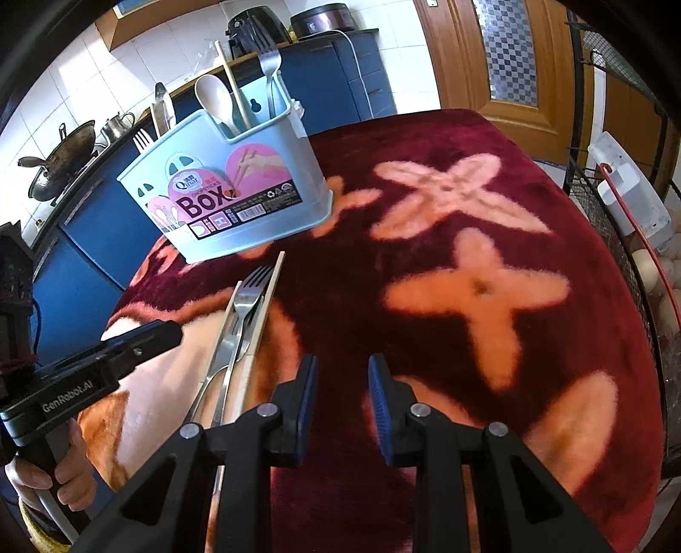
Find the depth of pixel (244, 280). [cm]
19.4cm.
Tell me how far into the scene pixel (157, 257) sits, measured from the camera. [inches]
12.9in.
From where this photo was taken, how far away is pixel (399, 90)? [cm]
114.6cm.
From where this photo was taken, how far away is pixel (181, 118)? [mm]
507mm.
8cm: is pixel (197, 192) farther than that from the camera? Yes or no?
Yes.
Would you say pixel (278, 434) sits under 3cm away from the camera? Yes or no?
No.
